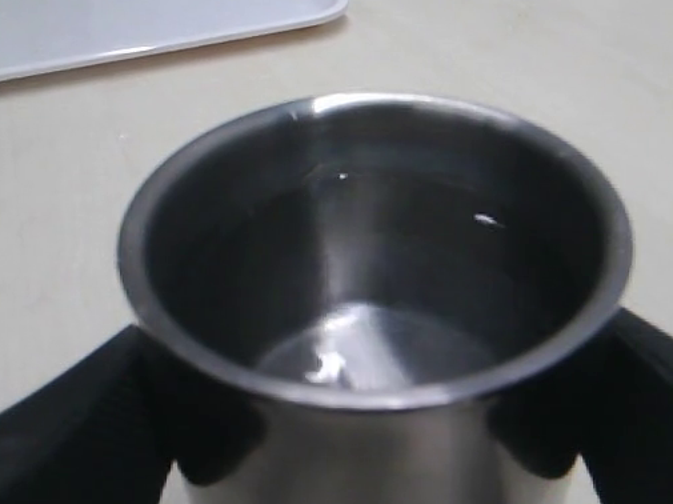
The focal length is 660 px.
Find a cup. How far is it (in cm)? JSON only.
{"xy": [372, 282], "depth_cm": 14.9}
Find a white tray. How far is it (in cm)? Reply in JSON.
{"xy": [32, 12], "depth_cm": 39.8}
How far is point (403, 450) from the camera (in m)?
0.076
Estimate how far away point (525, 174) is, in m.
0.123
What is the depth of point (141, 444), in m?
0.100
